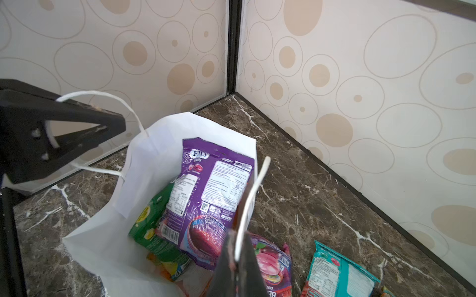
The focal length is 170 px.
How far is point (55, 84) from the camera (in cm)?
36.8
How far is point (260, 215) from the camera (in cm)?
43.6
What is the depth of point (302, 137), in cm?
59.6
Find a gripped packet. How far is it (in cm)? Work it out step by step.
Pixel: (210, 184)
Endpoints: (172, 191), (234, 215)
Span in pixels = sqrt((234 - 172)^2 + (215 - 191)^2) = 66 px
Real span: about 9.8 cm
Depth = focal length * real span / span in pixels = 170 * 9.8 / 66 = 25.2 cm
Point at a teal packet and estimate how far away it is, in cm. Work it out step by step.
Pixel: (338, 277)
Endpoints: (310, 269), (374, 285)
Span in pixels = sqrt((374 - 310)^2 + (285 - 269)^2) = 66 px
Real span: about 13.4 cm
Depth = focal length * real span / span in pixels = 170 * 13.4 / 66 = 34.5 cm
